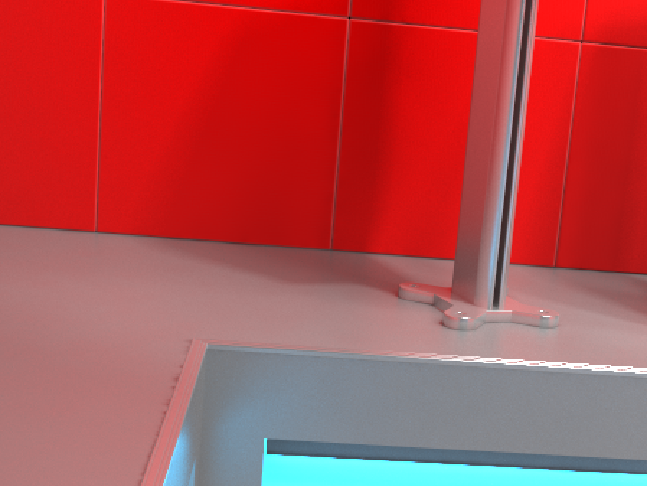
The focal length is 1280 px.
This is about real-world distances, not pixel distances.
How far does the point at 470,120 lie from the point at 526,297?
0.40m

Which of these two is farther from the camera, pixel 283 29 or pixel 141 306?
pixel 283 29

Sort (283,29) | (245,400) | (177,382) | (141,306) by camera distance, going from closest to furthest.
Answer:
(177,382)
(245,400)
(141,306)
(283,29)

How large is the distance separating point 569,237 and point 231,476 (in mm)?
1080

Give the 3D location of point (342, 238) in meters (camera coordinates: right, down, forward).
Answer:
(0.04, -0.01, 2.81)

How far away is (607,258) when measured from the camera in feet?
9.25

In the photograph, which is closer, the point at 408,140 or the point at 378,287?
the point at 378,287

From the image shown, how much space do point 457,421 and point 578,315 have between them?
0.46 meters

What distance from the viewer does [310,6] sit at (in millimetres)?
2712

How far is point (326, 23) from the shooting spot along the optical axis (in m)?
2.72

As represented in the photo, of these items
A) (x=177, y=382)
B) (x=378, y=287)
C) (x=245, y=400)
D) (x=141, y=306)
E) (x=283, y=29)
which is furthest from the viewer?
(x=283, y=29)

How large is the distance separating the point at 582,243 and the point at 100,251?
1036 millimetres

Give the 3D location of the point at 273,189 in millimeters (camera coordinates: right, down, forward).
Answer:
(-106, -114, 2789)

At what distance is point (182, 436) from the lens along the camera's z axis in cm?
170

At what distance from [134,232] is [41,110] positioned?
315mm

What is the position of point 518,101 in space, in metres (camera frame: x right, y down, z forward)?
(0.34, -0.25, 2.26)

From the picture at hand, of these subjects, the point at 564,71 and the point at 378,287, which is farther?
the point at 564,71

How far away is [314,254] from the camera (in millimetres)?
2766

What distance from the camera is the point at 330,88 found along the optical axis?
2747mm

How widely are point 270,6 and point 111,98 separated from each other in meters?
0.38

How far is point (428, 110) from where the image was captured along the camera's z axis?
2.75m

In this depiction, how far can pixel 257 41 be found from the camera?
273cm

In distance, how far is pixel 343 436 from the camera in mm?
2070
